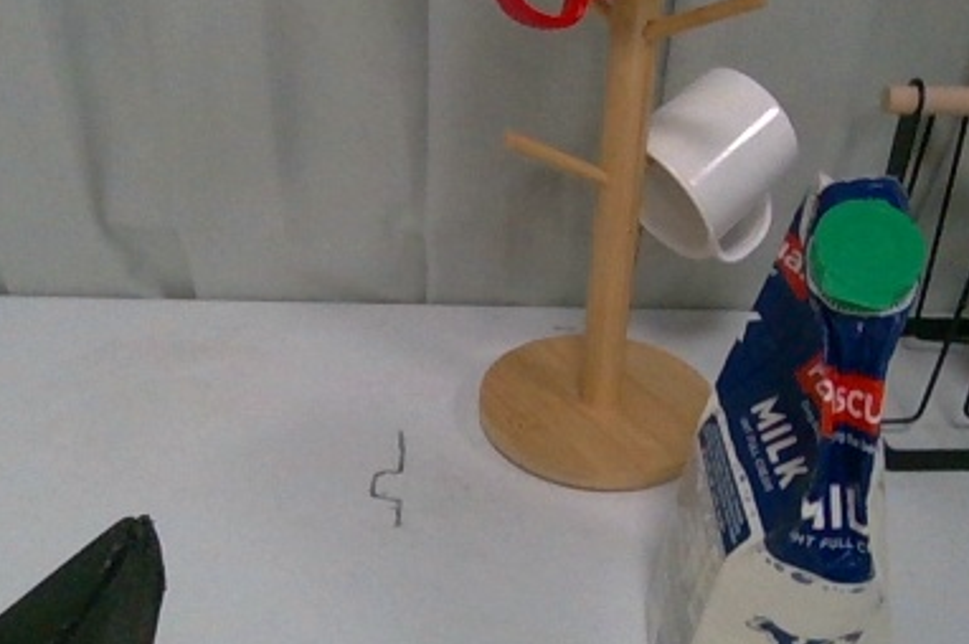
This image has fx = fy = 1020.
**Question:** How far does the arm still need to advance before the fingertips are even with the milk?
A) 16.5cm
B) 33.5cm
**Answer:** A

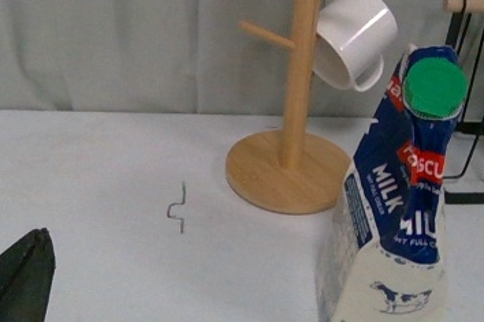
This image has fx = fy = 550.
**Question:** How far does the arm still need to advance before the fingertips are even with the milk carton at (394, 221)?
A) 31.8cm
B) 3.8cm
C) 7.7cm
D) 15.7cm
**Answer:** D

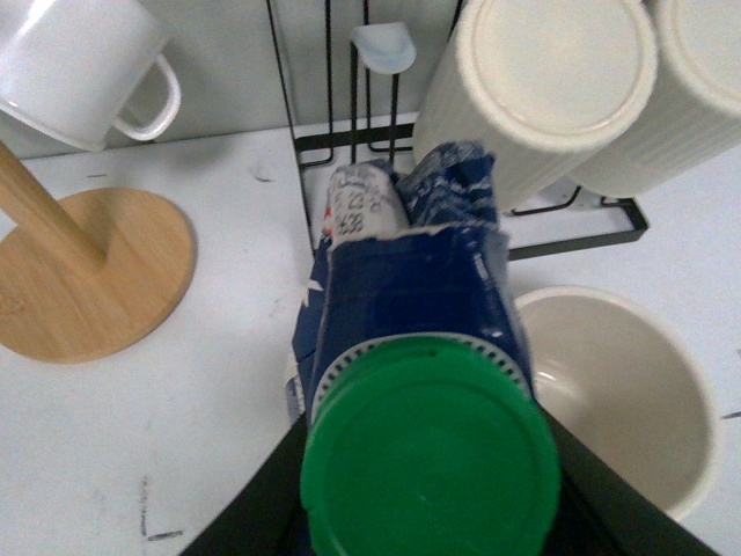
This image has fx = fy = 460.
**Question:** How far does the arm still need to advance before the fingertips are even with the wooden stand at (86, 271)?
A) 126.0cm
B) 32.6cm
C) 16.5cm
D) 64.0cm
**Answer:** C

